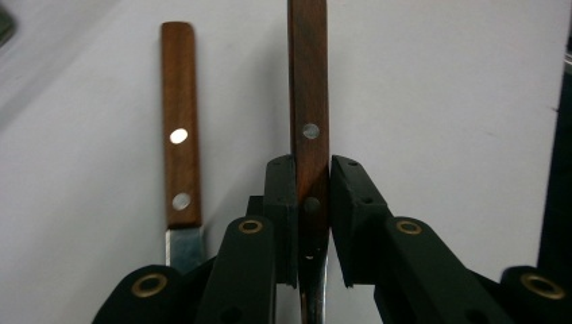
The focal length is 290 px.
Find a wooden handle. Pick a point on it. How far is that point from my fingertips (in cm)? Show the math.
Where the fingertips would meet: at (311, 181), depth ≈ 11.4 cm
Wooden handle: at (177, 35), depth ≈ 13.8 cm
Forward = object depth - fingertip depth = 13.8 - 11.4 = 2.4 cm
Right of the fingertips ≈ -6.1 cm
Down from the fingertips ≈ -6.7 cm
Distance = sqrt(forward^2 + right^2 + down^2) = sqrt(2.4^2 + (-6.1)^2 + (-6.7)^2) = 9.4 cm
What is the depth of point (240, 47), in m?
0.15
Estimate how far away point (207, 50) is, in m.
0.15
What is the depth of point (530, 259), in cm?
12.8
